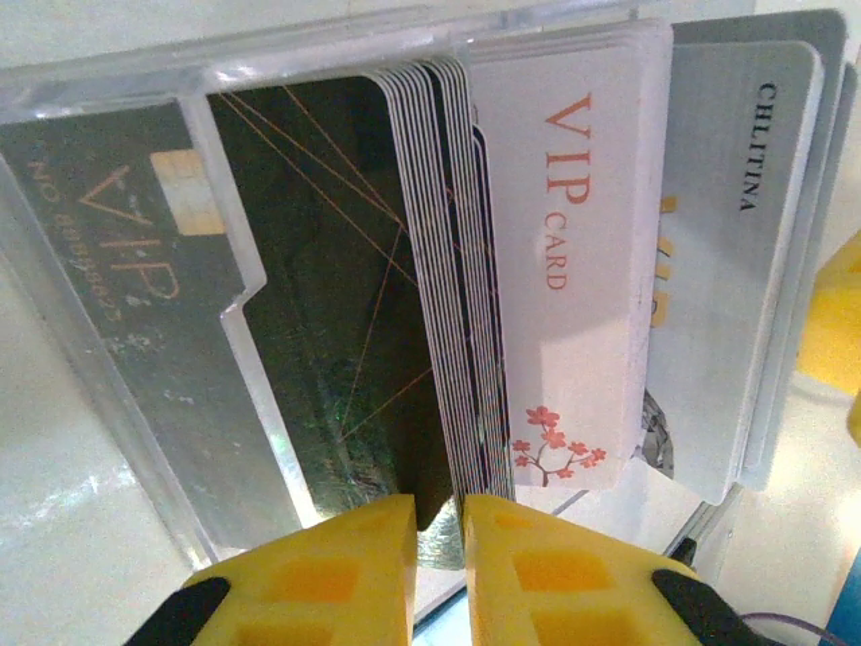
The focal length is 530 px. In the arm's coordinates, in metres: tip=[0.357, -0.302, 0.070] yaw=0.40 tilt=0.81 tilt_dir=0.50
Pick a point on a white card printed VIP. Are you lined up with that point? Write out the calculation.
White card printed VIP: pixel (565, 217)
Spot straight below the gripper: (440, 519)
Error right in the image: about 0.017 m
Error up in the image: about 0.051 m
Image right, in the arm's axes = (cos(yaw), sin(yaw)) = (cos(0.40), sin(0.40)) = (0.921, 0.389)
Image up, in the arm's axes = (-sin(yaw), cos(yaw)) = (-0.389, 0.921)
Move = error right * image right + error up * image up = 0.017 * (0.921, 0.389) + 0.051 * (-0.389, 0.921) = (-0.004, 0.054) m
Goal = tip + move = (0.357, -0.302) + (-0.004, 0.054) = (0.353, -0.248) m
Length of the move = sqrt((-0.004)^2 + 0.054^2) = 0.054 m
Lined up (within 0.02 m)? 0.054 >= 0.02, so no
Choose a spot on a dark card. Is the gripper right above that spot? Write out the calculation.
Dark card: pixel (324, 298)
Spot straight below the gripper: (440, 519)
Error right in the image: about -0.016 m
Error up in the image: about 0.044 m
Image right, in the arm's axes = (cos(yaw), sin(yaw)) = (cos(0.40), sin(0.40)) = (0.921, 0.389)
Image up, in the arm's axes = (-sin(yaw), cos(yaw)) = (-0.389, 0.921)
Move = error right * image right + error up * image up = -0.016 * (0.921, 0.389) + 0.044 * (-0.389, 0.921) = (-0.032, 0.034) m
Goal = tip + move = (0.357, -0.302) + (-0.032, 0.034) = (0.325, -0.268) m
Length of the move = sqrt((-0.032)^2 + 0.034^2) = 0.047 m
Lined up (within 0.02 m)? 0.047 >= 0.02, so no
